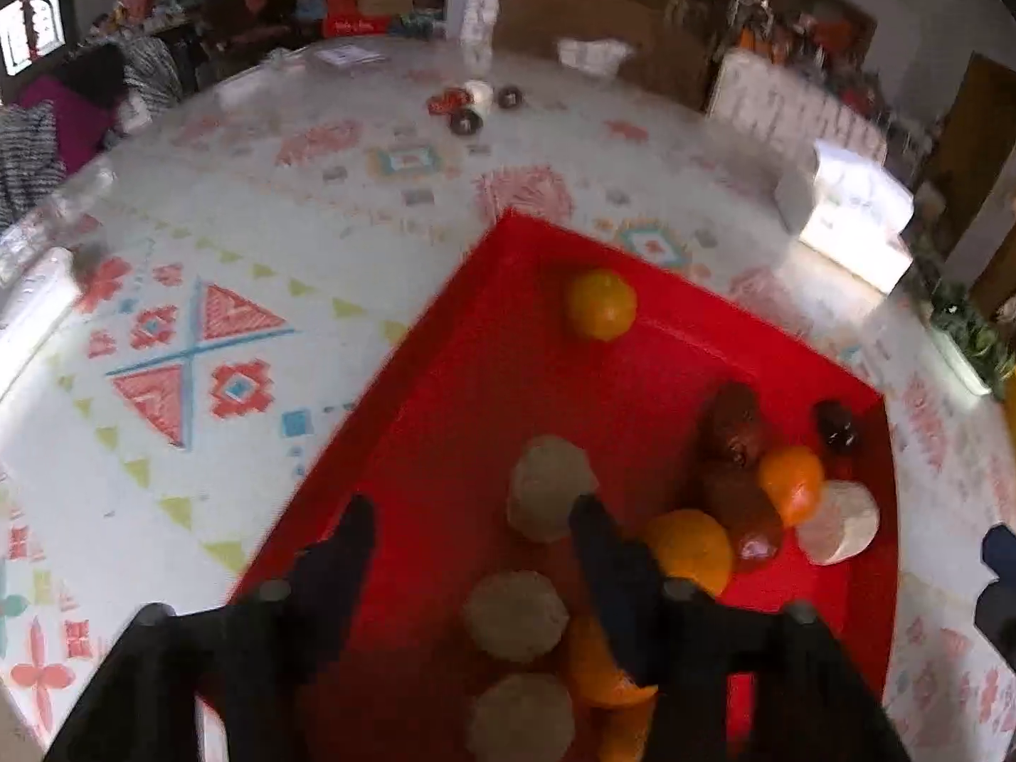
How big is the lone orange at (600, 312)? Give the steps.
Physical span ≈ 3.3 cm
Edges: (600, 268), (600, 341)
Apparent span = 341 - 268 = 73 px
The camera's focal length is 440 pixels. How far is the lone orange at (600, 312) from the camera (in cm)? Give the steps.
Depth = focal length × physical span / apparent span = 440 × 3.3 / 73 = 19.9 cm
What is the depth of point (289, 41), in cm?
214.9
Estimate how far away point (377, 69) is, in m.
0.437
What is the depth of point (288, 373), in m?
0.181
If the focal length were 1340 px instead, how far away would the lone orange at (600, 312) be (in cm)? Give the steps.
Depth = focal length × physical span / apparent span = 1340 × 3.3 / 73 = 60.6 cm
